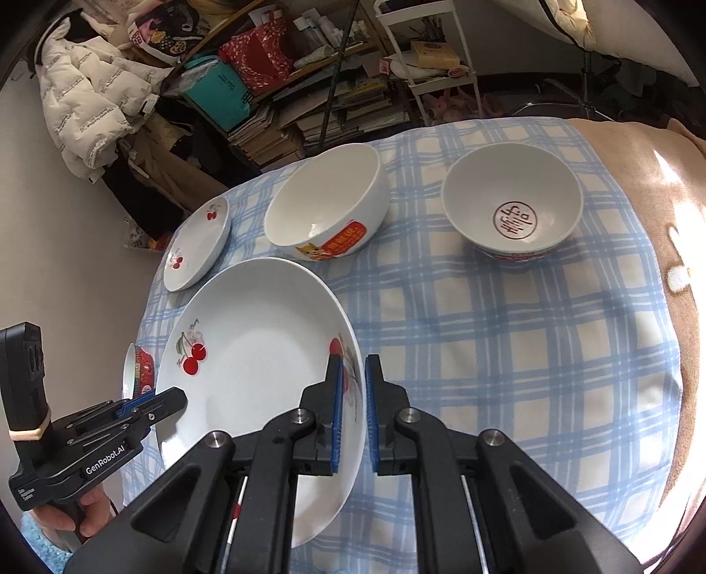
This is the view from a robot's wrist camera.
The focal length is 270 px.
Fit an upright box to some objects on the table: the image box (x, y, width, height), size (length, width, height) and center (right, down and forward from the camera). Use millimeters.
1. white bowl: [441, 143, 142, 118], [113, 107, 47], [130, -72, 185] mm

